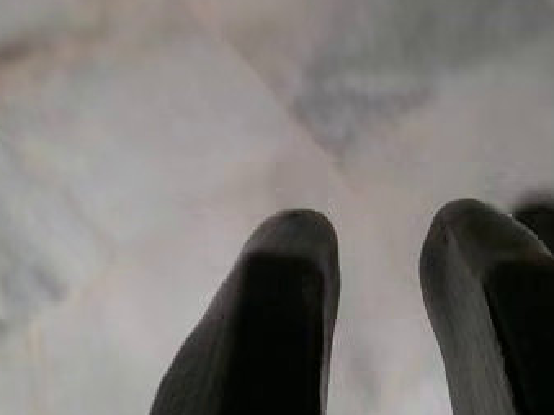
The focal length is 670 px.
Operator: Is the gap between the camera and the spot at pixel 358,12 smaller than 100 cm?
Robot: yes
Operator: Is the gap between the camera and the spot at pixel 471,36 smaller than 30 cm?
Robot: no
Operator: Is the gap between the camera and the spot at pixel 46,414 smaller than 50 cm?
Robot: no
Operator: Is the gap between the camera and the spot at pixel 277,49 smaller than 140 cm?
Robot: yes
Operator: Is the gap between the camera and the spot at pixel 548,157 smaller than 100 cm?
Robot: yes
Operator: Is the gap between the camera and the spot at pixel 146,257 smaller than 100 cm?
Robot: yes
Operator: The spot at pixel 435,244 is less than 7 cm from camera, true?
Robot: no
